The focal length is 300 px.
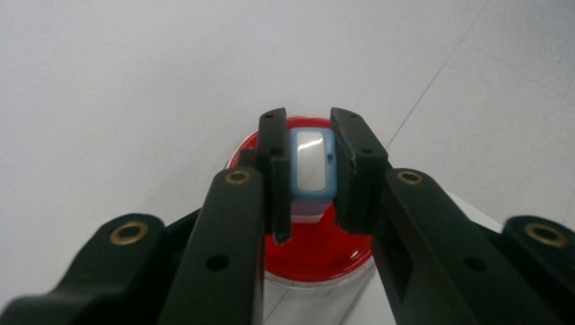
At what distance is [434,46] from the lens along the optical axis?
0.182 m

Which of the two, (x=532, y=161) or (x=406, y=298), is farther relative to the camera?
(x=532, y=161)

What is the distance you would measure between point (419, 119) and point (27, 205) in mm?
200

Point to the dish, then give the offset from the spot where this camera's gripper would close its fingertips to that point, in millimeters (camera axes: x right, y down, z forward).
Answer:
(319, 244), offset (9, 39, 16)

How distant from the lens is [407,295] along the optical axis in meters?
0.067

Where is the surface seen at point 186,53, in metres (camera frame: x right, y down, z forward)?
(-0.059, -0.063, 0.170)

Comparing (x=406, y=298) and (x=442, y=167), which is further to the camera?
(x=442, y=167)

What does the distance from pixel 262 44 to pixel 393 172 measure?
12.7 centimetres

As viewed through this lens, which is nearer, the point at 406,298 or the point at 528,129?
the point at 406,298

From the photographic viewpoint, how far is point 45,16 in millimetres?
173

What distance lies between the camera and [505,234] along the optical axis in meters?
0.065

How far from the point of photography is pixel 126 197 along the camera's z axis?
0.456 ft

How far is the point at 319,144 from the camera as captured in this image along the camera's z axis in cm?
10.2

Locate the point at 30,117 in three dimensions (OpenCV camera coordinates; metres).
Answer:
(-0.133, -0.024, 0.151)

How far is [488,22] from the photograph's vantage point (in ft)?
0.631

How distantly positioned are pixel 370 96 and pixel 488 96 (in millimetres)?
71

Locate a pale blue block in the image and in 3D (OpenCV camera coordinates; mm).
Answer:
(312, 163), at (8, 0, 100)

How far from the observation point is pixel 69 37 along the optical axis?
169 mm
